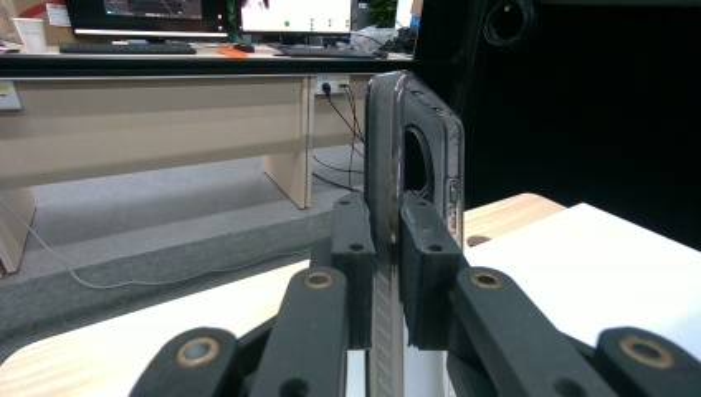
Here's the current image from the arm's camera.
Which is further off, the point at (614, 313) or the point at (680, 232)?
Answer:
Looks like the point at (680, 232).
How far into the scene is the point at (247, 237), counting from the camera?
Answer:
That's 161 centimetres.
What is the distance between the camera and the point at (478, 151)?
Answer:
145 centimetres or so.
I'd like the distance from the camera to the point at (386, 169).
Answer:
Depth: 10 centimetres.
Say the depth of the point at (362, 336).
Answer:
The point at (362, 336) sits about 8 centimetres away.
